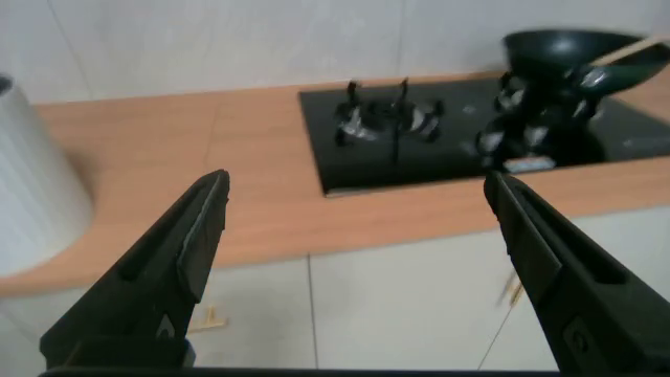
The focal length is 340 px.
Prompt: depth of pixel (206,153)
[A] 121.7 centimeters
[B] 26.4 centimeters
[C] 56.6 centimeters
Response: [C] 56.6 centimeters

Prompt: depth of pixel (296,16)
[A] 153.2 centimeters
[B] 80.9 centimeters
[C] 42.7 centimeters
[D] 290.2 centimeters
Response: [B] 80.9 centimeters

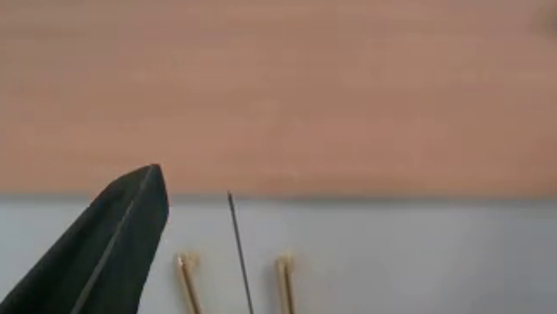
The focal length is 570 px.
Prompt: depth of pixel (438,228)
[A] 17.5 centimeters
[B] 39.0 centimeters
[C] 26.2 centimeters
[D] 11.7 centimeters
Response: [B] 39.0 centimeters

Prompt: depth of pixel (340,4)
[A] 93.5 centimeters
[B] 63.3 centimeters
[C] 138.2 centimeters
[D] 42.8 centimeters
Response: [B] 63.3 centimeters

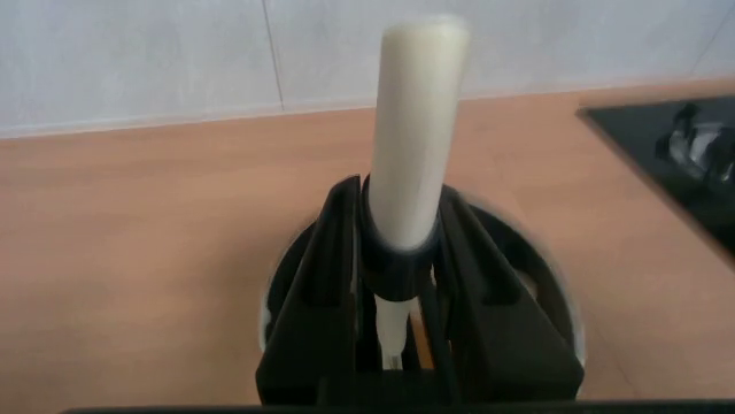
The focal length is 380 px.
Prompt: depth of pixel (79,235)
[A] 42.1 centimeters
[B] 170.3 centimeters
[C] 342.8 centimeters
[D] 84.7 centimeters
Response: [A] 42.1 centimeters

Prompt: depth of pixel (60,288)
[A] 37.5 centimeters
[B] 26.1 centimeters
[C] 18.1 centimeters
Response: [A] 37.5 centimeters

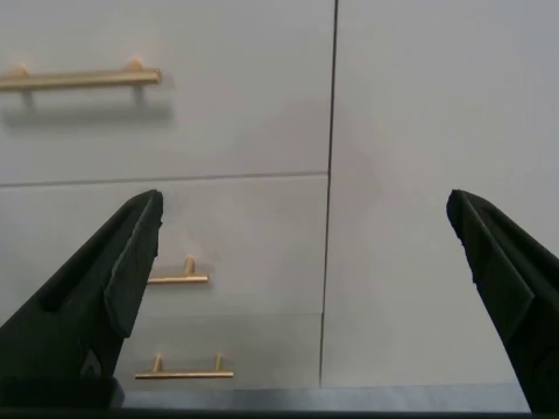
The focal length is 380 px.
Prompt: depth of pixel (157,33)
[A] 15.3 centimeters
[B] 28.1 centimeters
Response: [B] 28.1 centimeters

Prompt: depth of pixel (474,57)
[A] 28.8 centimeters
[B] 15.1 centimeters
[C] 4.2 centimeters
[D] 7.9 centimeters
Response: [A] 28.8 centimeters

